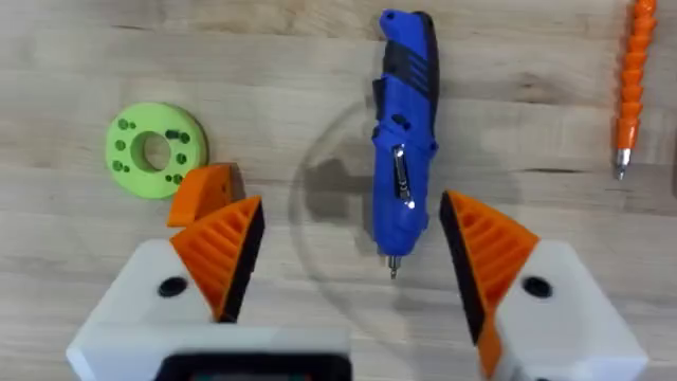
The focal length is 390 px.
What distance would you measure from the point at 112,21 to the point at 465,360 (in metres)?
0.464

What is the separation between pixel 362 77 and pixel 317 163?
0.088 meters

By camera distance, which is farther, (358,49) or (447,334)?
(447,334)

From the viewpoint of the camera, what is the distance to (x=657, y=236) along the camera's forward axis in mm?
351

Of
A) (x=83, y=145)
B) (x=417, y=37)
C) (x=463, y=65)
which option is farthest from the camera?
(x=83, y=145)

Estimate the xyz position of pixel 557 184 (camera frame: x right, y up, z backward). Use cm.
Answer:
(19.5, 0.0, -35.1)

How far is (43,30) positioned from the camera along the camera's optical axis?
36.1cm

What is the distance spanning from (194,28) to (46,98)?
6.35 inches

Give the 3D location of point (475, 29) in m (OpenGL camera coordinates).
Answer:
(0.116, 0.137, -0.338)

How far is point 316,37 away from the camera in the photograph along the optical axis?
34.7 cm

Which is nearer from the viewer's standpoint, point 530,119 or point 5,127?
point 530,119

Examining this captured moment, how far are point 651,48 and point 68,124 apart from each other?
53.5 centimetres

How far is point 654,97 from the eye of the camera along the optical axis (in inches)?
13.26

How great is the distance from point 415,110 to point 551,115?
131 millimetres

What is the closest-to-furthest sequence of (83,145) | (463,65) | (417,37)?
(417,37) < (463,65) < (83,145)

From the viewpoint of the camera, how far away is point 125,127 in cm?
35.3

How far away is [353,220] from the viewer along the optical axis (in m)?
0.366

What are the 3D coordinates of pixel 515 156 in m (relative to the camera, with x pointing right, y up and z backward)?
(0.156, 0.026, -0.350)

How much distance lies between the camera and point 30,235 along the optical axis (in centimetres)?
38.9

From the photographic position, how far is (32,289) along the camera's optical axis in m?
0.397

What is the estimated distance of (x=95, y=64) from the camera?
0.362 metres

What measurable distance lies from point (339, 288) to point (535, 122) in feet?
0.780

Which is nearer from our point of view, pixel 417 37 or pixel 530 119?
pixel 417 37
